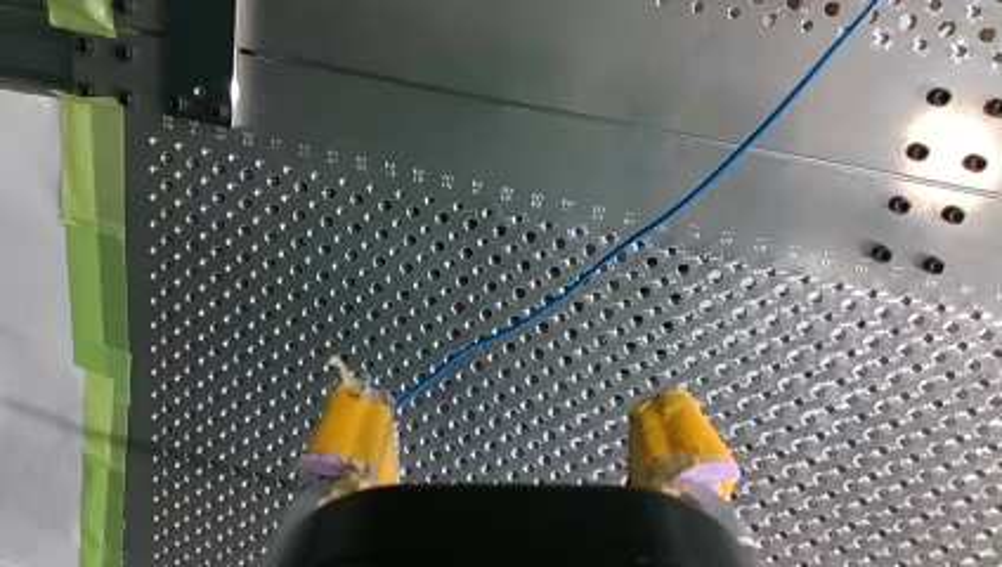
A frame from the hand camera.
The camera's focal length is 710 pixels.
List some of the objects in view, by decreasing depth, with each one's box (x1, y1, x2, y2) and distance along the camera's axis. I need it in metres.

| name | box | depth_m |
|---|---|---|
| white paper sheet | [0, 90, 83, 567] | 0.594 |
| green tape | [61, 94, 132, 567] | 0.502 |

